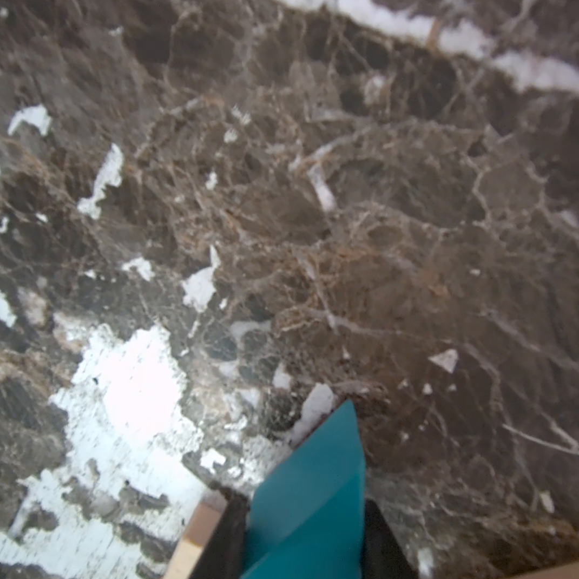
For the jaws to reach the blue triangular block @ (x=311, y=483), they need to travel 3 mm right, 13 mm up and 1 mm forward.
